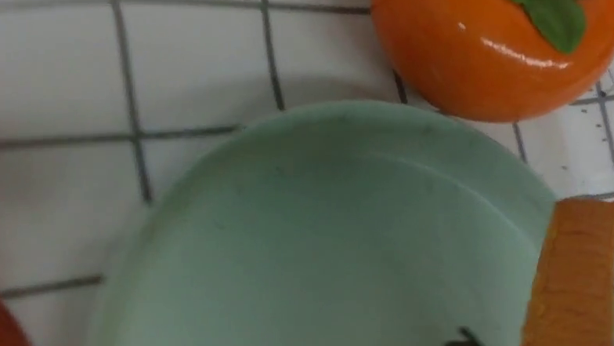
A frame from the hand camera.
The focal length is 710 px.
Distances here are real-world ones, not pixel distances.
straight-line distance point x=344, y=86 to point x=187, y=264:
3.3 in
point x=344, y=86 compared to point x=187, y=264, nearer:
Point x=187, y=264
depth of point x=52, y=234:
8.0 in
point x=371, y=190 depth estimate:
9.2 in
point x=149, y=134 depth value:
8.7 in
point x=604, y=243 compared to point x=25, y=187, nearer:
Point x=604, y=243
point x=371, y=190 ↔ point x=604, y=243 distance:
4.3 in
